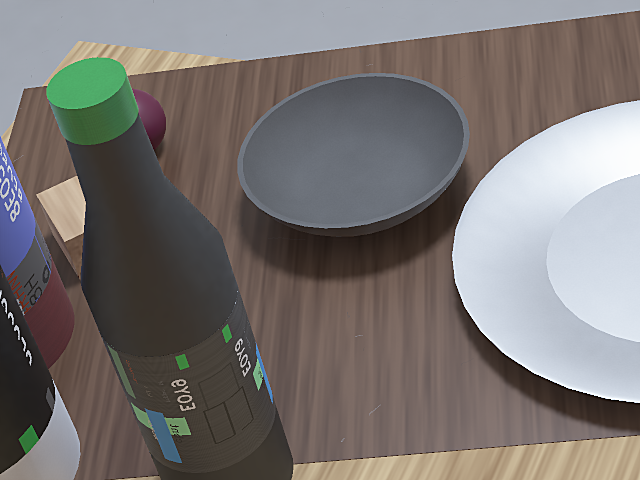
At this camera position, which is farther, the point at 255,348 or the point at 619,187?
the point at 619,187

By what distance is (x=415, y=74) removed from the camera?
92.8cm

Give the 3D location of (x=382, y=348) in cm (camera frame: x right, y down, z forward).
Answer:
(3.0, 5.3, 77.7)

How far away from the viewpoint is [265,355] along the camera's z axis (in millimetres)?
788

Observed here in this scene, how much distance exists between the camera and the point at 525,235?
802 millimetres

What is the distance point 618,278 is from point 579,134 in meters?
0.101

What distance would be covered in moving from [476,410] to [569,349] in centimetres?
5.1

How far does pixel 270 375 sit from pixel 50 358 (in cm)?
11.7

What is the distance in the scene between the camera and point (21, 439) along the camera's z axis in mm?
711

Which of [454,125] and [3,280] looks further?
[454,125]

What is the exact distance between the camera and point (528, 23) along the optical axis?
2.261 m

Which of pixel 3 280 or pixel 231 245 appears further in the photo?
pixel 231 245

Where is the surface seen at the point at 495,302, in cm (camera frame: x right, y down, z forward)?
(8.4, 3.0, 76.7)

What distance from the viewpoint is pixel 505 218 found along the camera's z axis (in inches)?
31.87

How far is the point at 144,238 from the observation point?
611 mm

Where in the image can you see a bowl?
[354, 154]

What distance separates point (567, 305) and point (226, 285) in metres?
0.202

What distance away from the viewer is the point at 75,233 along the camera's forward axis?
0.836 meters
